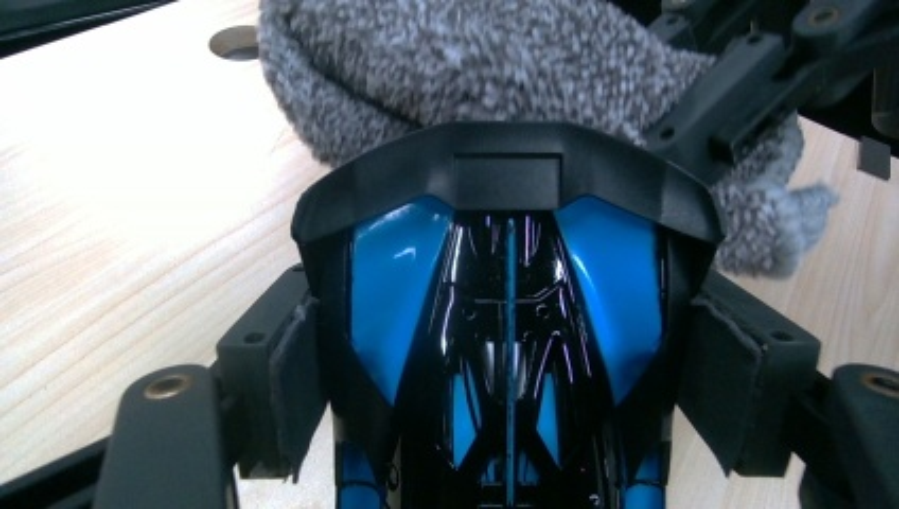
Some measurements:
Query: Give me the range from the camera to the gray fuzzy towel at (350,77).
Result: It's 104 mm away.
